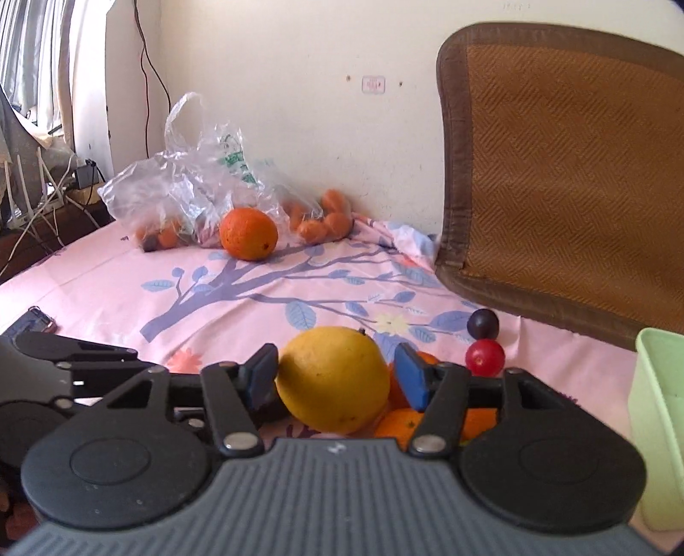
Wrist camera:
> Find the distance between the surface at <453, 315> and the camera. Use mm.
It's roughly 277mm from the lens.
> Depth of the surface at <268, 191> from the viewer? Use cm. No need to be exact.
About 37cm from the camera.
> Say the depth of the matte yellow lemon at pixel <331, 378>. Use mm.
That's 131mm.
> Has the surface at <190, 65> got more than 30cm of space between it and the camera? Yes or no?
yes
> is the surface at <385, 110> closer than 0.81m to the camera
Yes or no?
yes
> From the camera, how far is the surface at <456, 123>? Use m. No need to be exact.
Somewhere near 0.32m.
